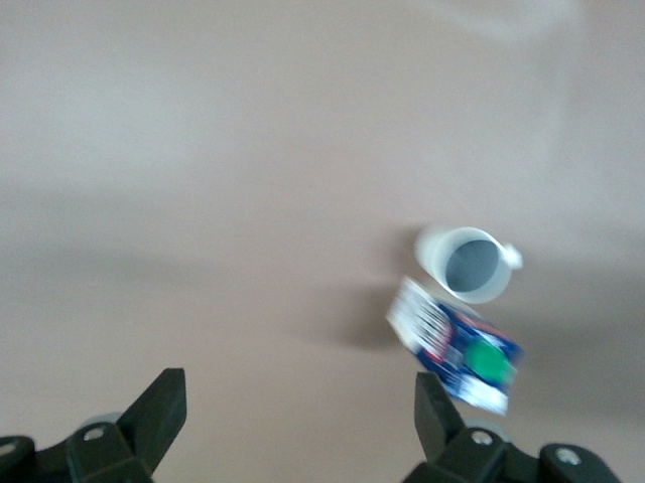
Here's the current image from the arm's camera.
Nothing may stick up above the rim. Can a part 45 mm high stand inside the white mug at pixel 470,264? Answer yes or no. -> yes
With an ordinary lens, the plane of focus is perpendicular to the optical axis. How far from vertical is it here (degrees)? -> 82
